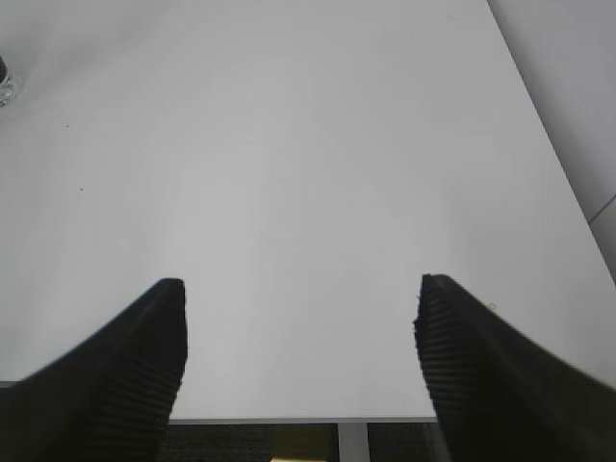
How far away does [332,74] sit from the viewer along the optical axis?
1.765 ft

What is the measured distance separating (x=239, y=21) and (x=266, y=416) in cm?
45.1

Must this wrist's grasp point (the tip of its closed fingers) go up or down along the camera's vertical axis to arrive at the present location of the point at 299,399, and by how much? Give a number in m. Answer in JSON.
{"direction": "down", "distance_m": 0.105}

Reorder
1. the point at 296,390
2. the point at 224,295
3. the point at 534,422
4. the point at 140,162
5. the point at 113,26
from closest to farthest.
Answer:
1. the point at 534,422
2. the point at 296,390
3. the point at 224,295
4. the point at 140,162
5. the point at 113,26

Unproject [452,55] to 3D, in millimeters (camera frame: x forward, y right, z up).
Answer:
(585, 176, 195)

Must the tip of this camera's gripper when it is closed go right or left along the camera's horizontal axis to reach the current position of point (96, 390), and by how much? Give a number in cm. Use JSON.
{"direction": "left", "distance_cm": 3.1}

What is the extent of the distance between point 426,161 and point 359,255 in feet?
0.450

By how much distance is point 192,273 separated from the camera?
377mm

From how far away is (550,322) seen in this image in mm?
388

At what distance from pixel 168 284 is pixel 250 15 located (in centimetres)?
54.3

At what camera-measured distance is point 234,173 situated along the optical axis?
0.440 m

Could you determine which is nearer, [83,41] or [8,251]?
[8,251]

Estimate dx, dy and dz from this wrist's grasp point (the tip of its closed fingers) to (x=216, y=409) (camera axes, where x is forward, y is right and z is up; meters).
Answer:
(0.201, -0.063, -0.107)

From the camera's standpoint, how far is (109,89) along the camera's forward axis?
485mm

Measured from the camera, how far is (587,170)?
1.630ft

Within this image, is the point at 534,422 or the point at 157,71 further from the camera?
the point at 157,71

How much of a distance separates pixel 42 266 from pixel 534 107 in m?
0.555

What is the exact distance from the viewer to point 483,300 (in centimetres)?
39.3

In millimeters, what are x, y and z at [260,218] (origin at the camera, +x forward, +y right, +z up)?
(414, -44, -4)

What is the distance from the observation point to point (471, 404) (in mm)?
90

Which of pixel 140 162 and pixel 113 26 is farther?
pixel 113 26

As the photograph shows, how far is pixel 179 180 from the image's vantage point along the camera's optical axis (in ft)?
1.405

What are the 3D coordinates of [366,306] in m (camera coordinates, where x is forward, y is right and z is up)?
(0.378, 0.045, -0.075)

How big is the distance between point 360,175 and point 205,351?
21.6cm

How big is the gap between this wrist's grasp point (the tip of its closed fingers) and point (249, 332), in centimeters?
24.6

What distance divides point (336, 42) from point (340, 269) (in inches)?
12.19

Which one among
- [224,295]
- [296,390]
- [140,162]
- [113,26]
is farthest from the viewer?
[113,26]
